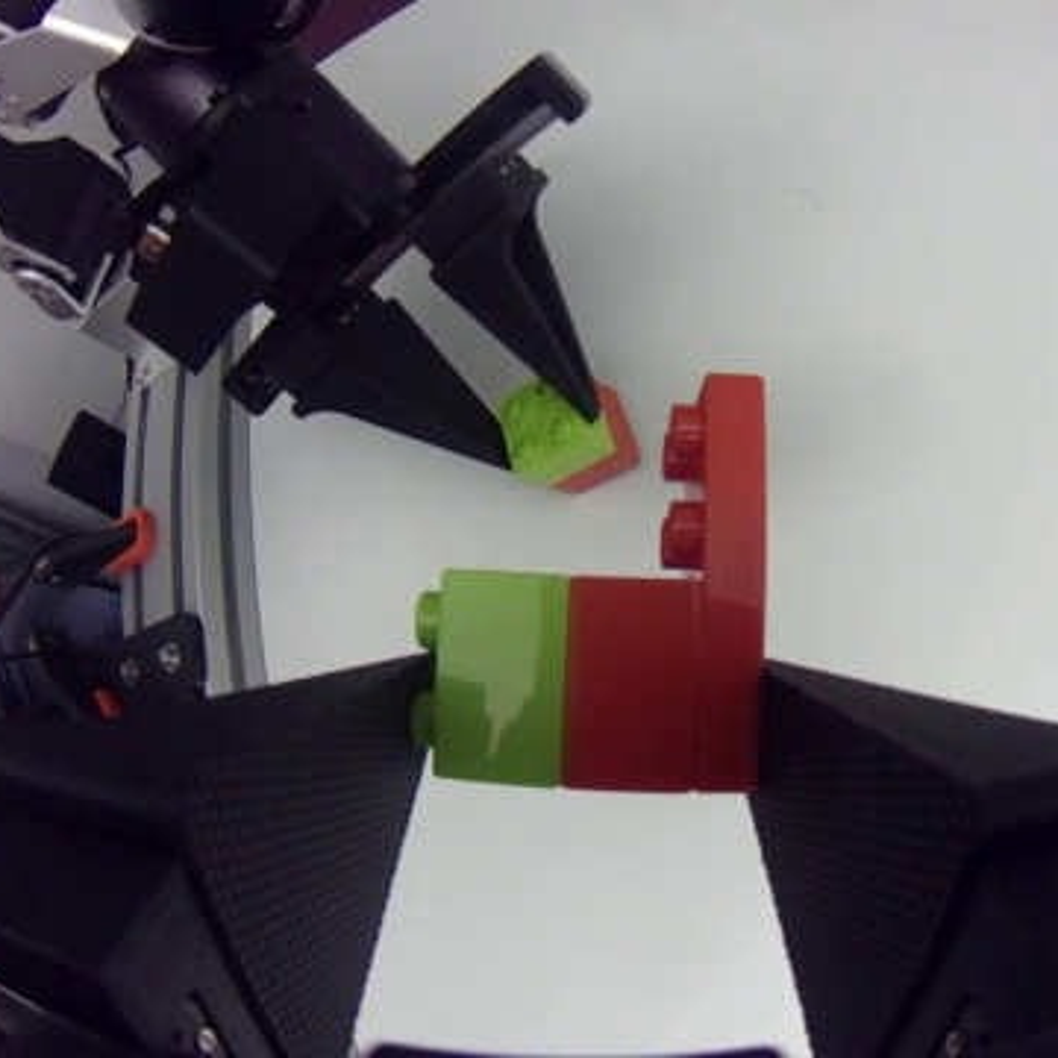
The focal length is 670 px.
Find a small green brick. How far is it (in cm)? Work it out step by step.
Pixel: (553, 442)
Endpoints: (529, 387), (574, 473)
Apparent size = √((574 − 529)² + (473 − 387)²) = 97 px
True size ≈ 3.4 cm
Depth = focal length × true size ÷ apparent size = 670 × 3.4 ÷ 97 = 23.5 cm
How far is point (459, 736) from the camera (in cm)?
10.7
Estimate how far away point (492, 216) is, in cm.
16.2
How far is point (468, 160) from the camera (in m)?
0.16
